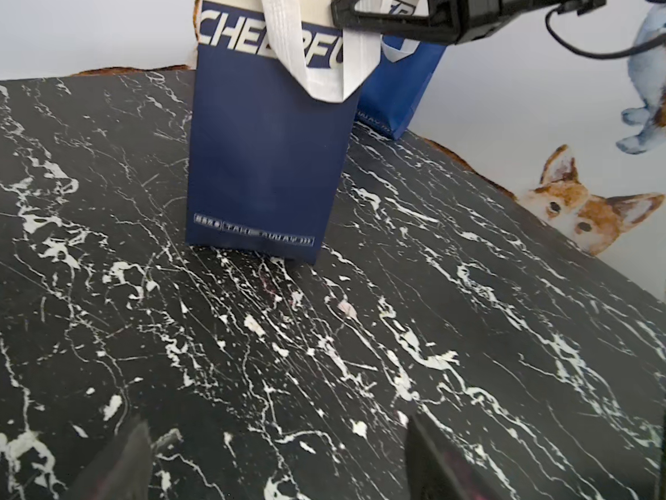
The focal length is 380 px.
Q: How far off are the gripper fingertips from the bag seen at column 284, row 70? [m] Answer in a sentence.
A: Right now, the bag seen at column 284, row 70 is 0.221 m from the gripper tips.
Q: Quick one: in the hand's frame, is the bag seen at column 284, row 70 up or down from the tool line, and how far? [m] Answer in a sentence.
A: In the gripper's frame, the vertical correction needed to align with the bag seen at column 284, row 70 is 0.056 m up.
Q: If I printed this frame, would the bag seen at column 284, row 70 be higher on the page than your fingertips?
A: Yes.
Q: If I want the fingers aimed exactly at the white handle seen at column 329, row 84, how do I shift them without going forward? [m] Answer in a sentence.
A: In the plane normal to the approach direction, the tool must move to align with the white handle seen at column 329, row 84 by 0.033 m right and 0.048 m up.
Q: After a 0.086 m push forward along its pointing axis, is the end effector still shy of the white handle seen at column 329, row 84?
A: yes
